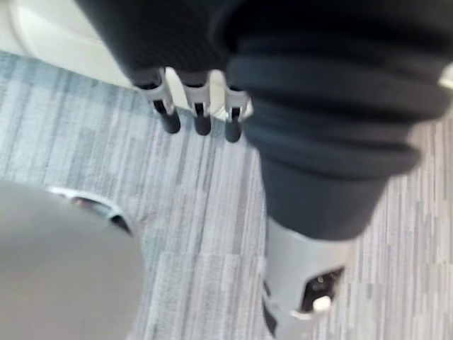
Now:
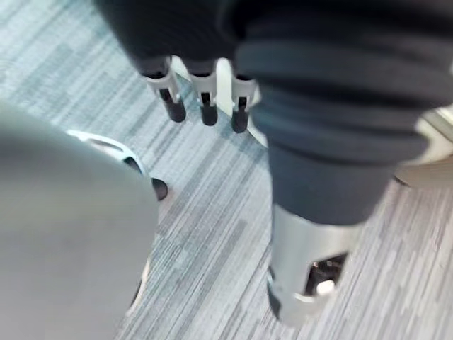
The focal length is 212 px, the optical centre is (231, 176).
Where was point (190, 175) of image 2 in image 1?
[240, 196]
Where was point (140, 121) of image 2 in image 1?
[184, 170]
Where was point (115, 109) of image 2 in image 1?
[160, 170]
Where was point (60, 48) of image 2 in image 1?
[87, 136]
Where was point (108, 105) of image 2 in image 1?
[153, 169]
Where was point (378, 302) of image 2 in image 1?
[405, 226]
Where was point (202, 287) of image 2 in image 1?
hidden
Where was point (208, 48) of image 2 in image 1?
on the gripper
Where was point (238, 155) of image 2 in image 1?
hidden
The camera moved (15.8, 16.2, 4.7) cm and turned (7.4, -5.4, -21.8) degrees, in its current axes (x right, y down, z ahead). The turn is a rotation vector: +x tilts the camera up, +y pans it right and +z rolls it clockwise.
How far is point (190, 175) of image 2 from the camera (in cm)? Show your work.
In image 1: (240, 196)
Lens distortion: small
Without the rotation = (240, 196) rotated by (-7.4, 5.4, 21.8) degrees = (247, 230)
Parallax in x = 247 − 190 = 57 px
Pixels from centre = 247 − 231 = 16 px
Depth = (focal length × move right − pixels from centre × move ahead) / parallax = (212 × 15.8 − 16 × 4.7) / 57 = (3349.6 − 75.2) / 57 = 3274.4 / 57 = 57.4 cm
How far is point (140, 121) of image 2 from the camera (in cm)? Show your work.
In image 1: (184, 170)
Lens distortion: small
Without the rotation = (184, 170) rotated by (-7.4, 5.4, 21.8) degrees = (205, 184)
Parallax in x = 205 − 140 = 65 px
Pixels from centre = 205 − 231 = -26 px
Depth = (focal length × move right − pixels from centre × move ahead) / parallax = (212 × 15.8 − (-26) × 4.7) / 65 = (3349.6 − (-122.2)) / 65 = 3471.8 / 65 = 53.4 cm
